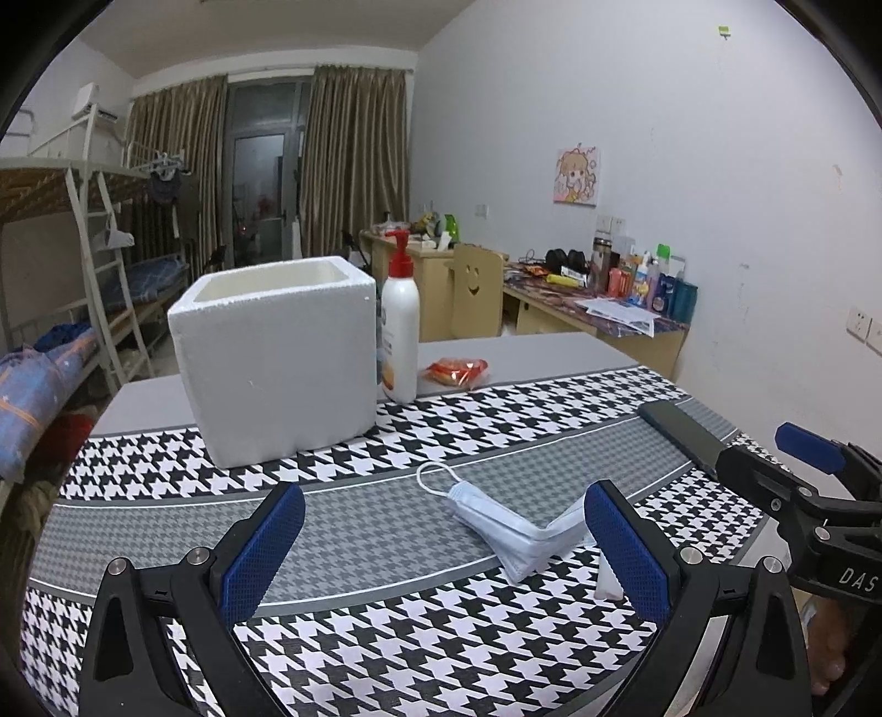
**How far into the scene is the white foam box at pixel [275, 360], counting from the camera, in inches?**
9.9 in

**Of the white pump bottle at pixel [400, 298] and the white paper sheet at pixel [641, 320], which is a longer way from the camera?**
the white paper sheet

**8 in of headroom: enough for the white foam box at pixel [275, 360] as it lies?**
yes

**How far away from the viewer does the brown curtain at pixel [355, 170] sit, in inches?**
119.6 in

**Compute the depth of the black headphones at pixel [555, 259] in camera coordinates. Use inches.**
51.7 in

